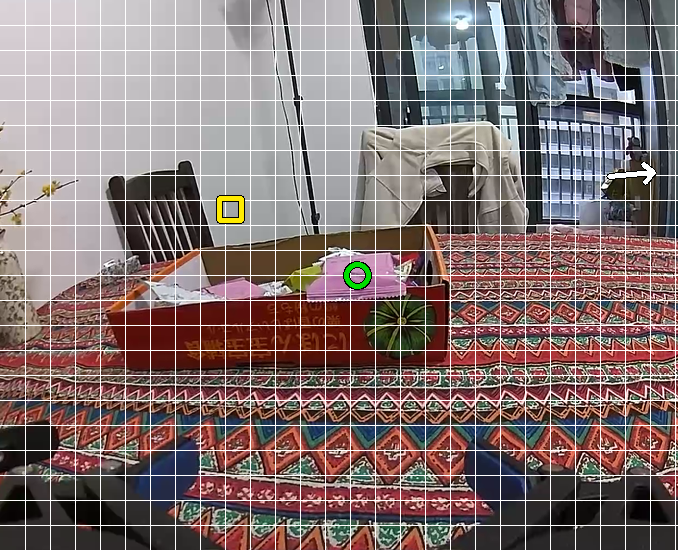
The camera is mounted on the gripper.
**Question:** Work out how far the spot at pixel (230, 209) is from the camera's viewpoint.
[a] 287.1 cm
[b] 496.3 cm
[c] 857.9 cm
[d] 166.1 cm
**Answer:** d

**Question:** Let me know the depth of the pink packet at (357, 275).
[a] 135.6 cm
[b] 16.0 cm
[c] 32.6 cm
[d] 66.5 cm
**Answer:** c

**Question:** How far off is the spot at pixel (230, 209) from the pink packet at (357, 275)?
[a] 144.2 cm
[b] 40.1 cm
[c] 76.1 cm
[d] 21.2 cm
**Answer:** a

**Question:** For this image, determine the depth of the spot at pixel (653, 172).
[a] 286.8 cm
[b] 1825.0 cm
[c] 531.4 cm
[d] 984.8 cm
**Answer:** a

